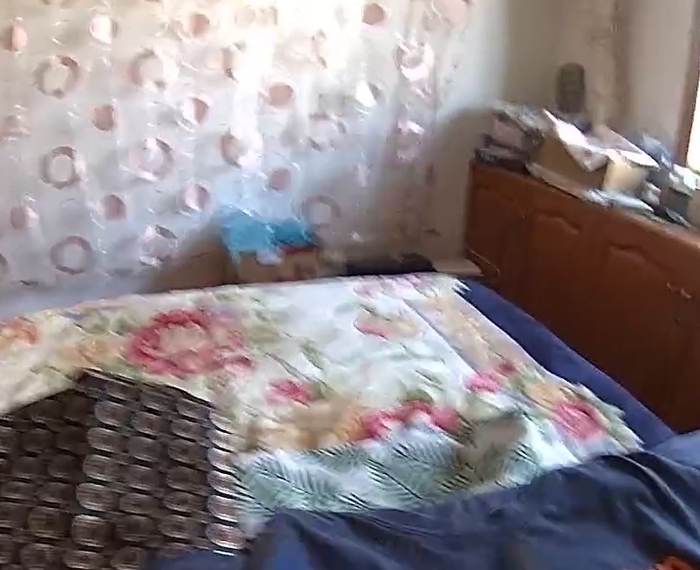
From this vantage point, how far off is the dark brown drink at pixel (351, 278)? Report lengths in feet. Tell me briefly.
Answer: I don't see the dark brown drink anywhere in the frame.
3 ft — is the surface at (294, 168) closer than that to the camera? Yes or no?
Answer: No
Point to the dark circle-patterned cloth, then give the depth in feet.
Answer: (87, 473), 0.8 ft
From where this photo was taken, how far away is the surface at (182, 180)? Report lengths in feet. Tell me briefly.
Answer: 5.8 ft.
